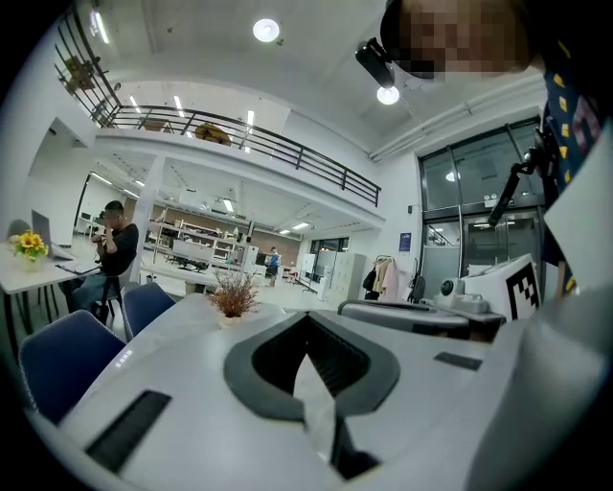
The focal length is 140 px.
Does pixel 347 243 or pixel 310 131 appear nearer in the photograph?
pixel 310 131

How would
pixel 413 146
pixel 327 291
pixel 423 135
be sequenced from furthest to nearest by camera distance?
1. pixel 327 291
2. pixel 413 146
3. pixel 423 135

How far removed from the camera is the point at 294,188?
276.4cm

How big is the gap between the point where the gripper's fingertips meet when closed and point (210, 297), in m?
0.590

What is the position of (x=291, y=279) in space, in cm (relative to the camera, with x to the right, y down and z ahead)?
(-52.4, 142.7, 557.9)

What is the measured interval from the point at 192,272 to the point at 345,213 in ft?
11.518

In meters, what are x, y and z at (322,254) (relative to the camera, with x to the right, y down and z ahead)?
(0.667, 0.439, 5.543)

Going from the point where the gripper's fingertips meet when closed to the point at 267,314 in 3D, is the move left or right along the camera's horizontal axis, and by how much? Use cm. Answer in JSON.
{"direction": "left", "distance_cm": 24.0}

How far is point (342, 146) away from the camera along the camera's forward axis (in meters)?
3.636

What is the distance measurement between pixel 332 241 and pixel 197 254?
461.6 cm

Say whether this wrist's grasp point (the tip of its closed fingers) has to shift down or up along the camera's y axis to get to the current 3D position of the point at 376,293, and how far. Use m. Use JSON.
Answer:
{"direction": "down", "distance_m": 1.130}

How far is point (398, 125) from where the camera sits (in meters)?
3.028

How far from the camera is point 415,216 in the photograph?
2910 mm

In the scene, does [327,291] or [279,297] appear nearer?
[279,297]

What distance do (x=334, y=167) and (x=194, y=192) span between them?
3170mm

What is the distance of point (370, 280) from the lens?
10.367 ft

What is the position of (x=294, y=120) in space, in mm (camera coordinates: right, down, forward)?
(-272, -3210, 3117)

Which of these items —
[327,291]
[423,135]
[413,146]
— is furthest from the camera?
[327,291]

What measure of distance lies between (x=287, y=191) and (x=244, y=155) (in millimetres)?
1049

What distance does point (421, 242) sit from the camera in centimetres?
288.4

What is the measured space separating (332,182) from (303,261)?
323.3cm

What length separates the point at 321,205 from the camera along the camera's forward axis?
10.286 ft

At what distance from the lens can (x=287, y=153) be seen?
2.874m

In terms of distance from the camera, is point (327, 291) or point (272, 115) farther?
point (327, 291)

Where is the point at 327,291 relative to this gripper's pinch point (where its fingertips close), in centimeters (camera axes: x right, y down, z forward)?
(75.2, 159.5, 471.3)

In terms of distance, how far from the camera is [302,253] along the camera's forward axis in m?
5.877

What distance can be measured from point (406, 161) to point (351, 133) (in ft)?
5.802
